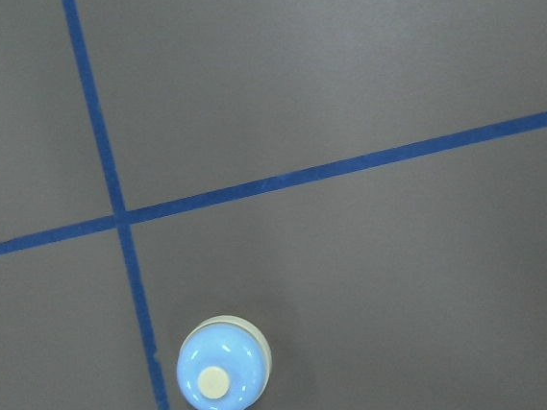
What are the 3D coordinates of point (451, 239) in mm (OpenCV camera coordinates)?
(120, 23, 297)

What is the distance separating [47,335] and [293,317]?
0.183 m

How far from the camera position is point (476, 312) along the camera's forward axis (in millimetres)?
297

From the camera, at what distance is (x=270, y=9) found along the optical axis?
0.309 meters

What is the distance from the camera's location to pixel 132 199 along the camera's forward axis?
320 mm

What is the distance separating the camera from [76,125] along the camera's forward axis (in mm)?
324

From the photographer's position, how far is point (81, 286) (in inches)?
12.81

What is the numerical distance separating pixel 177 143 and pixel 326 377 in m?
0.195

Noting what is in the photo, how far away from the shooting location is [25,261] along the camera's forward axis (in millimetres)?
330

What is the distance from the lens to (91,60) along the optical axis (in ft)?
1.058

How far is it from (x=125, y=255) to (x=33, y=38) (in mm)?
173

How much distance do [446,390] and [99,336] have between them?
24.8 centimetres

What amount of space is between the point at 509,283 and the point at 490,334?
3.7 cm

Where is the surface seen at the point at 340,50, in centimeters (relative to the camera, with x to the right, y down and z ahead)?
(4.6, -10.6, 30.4)

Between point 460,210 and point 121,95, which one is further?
point 121,95

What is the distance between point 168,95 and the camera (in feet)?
1.039

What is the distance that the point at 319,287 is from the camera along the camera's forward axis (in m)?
0.307

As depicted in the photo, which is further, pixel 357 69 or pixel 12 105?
pixel 12 105

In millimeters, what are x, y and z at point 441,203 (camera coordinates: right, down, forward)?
(113, -1, 298)

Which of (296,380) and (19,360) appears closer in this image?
(296,380)

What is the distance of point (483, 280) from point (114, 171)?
0.876 ft
